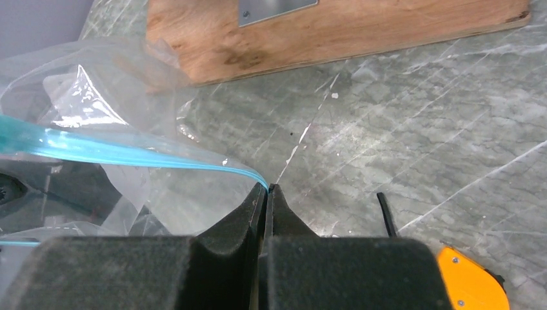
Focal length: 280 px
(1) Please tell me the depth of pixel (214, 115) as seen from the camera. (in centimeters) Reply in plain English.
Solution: Pixel (214, 115) appears at a camera distance of 35.8 centimeters.
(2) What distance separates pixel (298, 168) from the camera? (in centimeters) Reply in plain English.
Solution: From the lens, pixel (298, 168) is about 29.8 centimeters away.
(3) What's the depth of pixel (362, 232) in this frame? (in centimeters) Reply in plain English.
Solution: As far as I can tell, pixel (362, 232) is 26.2 centimeters from the camera.
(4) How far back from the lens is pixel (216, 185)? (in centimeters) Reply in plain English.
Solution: Pixel (216, 185) lies at roughly 34.6 centimeters from the camera.
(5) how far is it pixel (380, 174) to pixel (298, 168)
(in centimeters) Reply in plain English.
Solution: The Euclidean distance from pixel (380, 174) to pixel (298, 168) measures 8.3 centimeters.
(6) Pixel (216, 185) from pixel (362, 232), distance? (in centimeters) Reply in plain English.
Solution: A straight line from pixel (216, 185) to pixel (362, 232) would be 18.1 centimeters long.
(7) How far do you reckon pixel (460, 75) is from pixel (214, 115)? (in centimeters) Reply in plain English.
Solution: Measured in 3D, the distance from pixel (460, 75) to pixel (214, 115) is 26.7 centimeters.
